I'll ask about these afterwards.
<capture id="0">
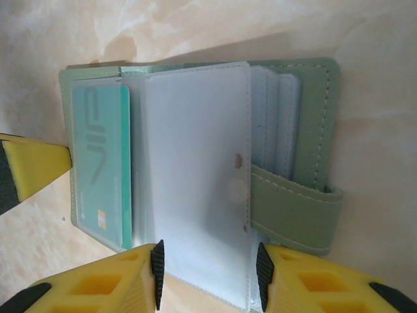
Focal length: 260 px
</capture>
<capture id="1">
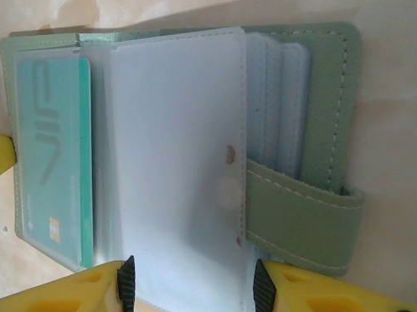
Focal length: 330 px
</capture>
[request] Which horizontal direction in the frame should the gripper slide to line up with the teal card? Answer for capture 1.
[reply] Left
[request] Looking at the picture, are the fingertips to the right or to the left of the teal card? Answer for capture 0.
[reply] Right
